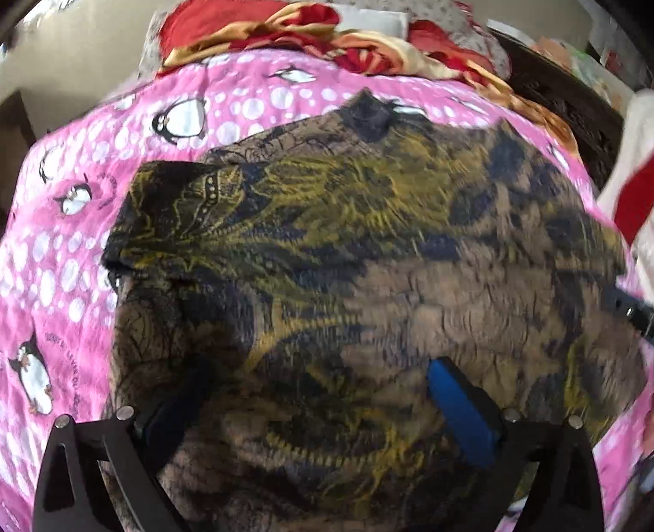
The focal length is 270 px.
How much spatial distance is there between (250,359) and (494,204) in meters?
0.19

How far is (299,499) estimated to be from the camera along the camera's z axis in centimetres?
7.0

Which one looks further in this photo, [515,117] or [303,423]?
[515,117]

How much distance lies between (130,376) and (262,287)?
0.07 meters

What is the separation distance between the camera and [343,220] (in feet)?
0.45

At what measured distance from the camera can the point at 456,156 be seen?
0.18 metres

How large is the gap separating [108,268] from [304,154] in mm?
140

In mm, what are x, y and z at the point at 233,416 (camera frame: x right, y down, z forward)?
(-37, 60, 89)

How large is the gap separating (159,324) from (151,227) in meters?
0.05

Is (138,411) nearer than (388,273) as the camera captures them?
Yes

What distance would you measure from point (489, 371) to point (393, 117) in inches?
7.55

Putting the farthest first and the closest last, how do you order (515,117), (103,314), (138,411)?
1. (515,117)
2. (103,314)
3. (138,411)

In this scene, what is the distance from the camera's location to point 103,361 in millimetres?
94

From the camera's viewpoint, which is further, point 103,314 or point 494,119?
point 494,119

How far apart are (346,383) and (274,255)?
0.226 ft

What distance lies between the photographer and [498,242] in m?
0.15

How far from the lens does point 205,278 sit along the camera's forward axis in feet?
0.37

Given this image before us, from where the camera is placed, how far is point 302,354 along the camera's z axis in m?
0.11

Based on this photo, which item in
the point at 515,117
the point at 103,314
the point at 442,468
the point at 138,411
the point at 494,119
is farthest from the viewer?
the point at 515,117

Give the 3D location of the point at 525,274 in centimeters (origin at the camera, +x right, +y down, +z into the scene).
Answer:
(13.4, 0.4, 14.1)

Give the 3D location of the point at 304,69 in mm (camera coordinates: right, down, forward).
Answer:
(-21, -200, 212)

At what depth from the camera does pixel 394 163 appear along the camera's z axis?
0.544 feet

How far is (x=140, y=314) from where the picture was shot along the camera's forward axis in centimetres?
8.9
